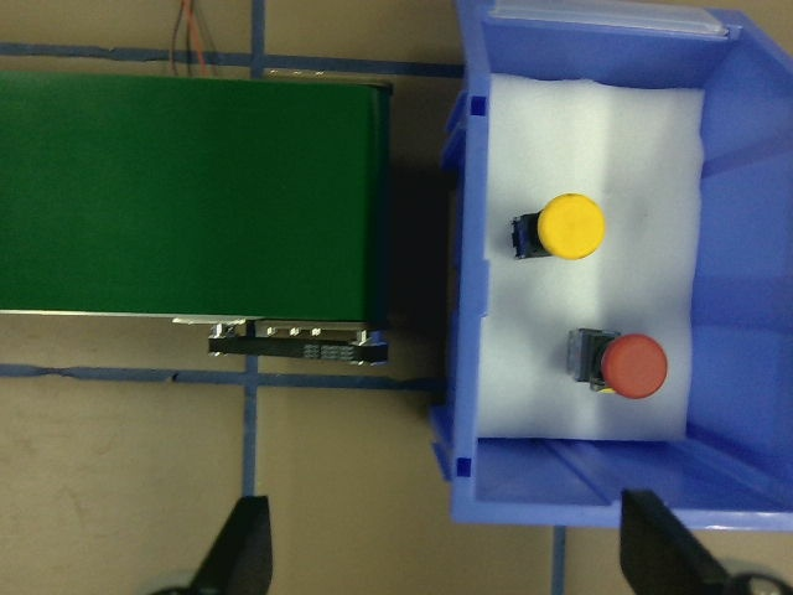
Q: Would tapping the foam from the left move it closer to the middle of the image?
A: no
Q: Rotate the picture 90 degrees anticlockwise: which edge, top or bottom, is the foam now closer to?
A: top
